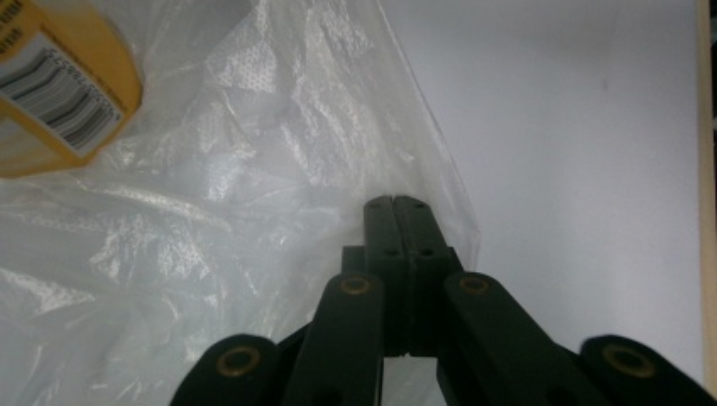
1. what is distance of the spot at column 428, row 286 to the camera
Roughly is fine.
8cm
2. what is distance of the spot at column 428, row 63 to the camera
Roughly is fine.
14cm
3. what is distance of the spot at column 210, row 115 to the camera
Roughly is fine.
13cm
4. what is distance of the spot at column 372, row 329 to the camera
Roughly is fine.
6cm
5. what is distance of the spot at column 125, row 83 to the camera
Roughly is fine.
11cm
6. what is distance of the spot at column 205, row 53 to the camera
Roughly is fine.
14cm
